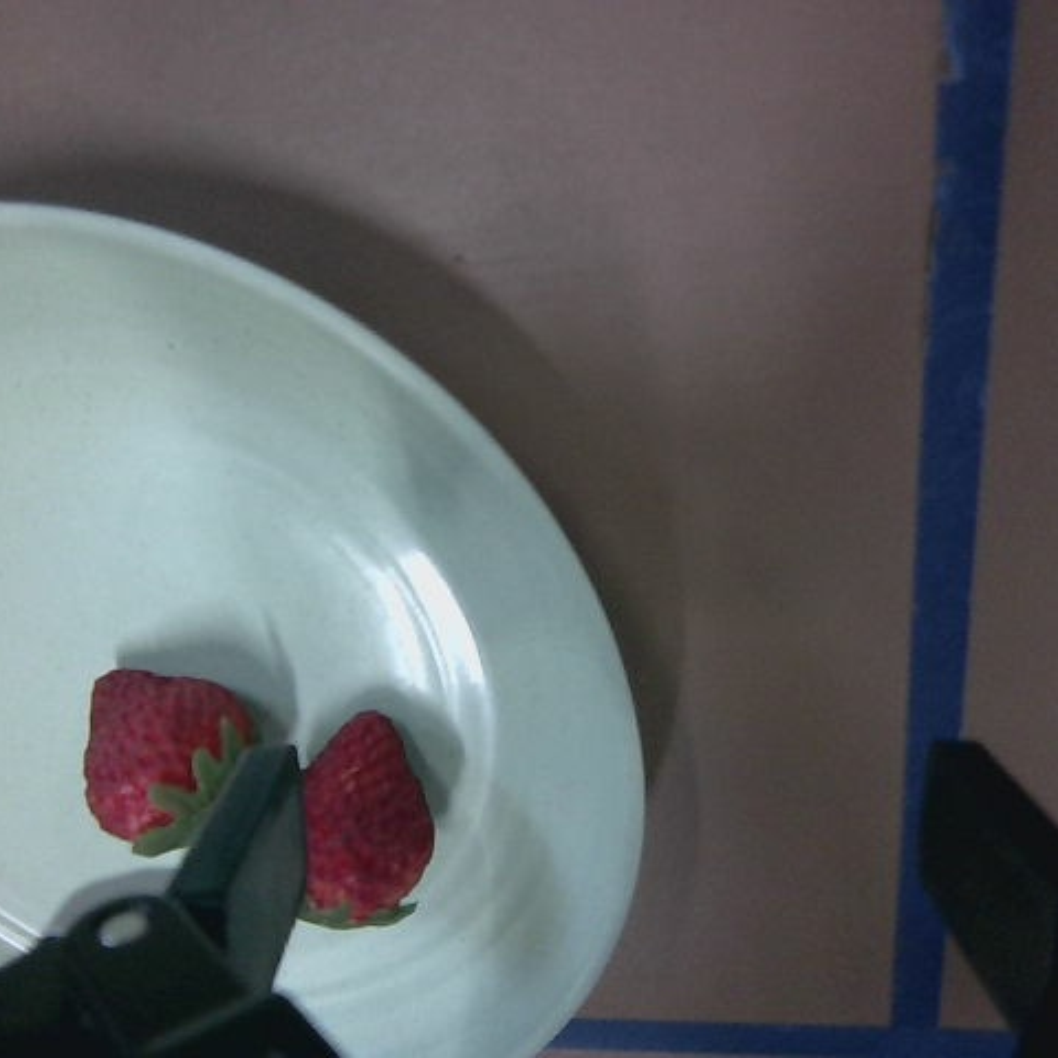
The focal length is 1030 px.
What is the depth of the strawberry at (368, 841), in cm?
18.8
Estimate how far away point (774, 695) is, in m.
0.192
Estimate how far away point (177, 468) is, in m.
0.185
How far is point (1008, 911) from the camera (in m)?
0.117
